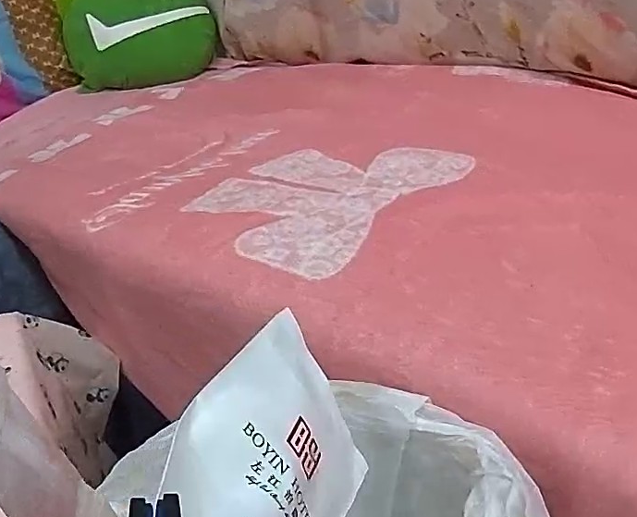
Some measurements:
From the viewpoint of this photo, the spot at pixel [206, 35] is 1251 mm away.
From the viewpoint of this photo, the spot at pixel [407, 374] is 353 mm away.
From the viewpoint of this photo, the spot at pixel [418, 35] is 979 mm away.
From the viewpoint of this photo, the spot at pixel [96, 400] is 661 mm away.
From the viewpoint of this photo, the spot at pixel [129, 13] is 1194 mm away.
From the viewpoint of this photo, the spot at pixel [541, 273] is 414 mm away.
